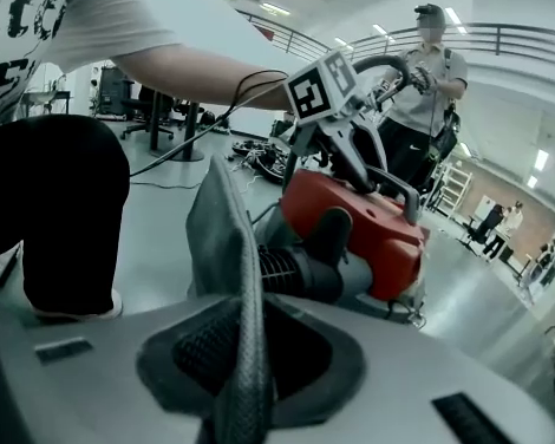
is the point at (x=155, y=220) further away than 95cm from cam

no

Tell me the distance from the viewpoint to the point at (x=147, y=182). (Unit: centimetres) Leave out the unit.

91.5

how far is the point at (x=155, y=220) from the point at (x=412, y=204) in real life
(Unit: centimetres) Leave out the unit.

88.1

